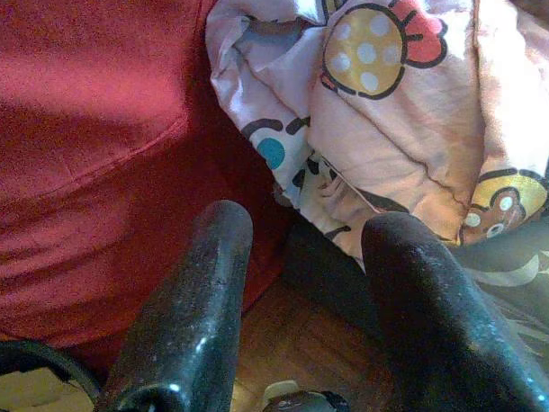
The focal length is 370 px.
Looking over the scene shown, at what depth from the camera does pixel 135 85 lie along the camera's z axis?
230 mm

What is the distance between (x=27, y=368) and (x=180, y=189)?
261 mm

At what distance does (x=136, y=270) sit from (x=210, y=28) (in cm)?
23.7

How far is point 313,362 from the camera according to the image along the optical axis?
0.606 metres

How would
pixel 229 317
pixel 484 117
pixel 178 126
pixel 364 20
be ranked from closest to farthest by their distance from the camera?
pixel 229 317, pixel 484 117, pixel 364 20, pixel 178 126

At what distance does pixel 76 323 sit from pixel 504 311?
0.400 metres

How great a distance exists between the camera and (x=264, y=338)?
2.032ft

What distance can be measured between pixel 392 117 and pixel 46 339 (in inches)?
14.58

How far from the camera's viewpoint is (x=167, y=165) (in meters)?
0.308

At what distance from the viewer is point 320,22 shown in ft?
0.901

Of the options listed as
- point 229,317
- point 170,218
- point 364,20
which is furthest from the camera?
point 170,218

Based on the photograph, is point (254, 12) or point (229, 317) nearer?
point (229, 317)

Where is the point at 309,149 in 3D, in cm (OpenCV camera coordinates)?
(2.7, -4.4, 28.2)

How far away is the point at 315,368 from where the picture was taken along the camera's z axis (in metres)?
0.603

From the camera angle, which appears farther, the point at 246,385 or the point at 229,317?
the point at 246,385

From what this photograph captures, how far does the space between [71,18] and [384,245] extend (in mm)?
177

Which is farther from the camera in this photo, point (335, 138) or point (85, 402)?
point (85, 402)

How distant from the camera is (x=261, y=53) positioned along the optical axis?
284 mm

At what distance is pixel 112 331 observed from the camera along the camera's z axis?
397 millimetres

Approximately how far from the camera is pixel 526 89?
0.211 metres

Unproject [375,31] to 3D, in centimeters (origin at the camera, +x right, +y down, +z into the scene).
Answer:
(6.8, -11.9, 24.2)

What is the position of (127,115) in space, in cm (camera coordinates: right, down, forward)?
(-9.6, -5.9, 23.6)

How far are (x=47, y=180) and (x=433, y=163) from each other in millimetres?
243
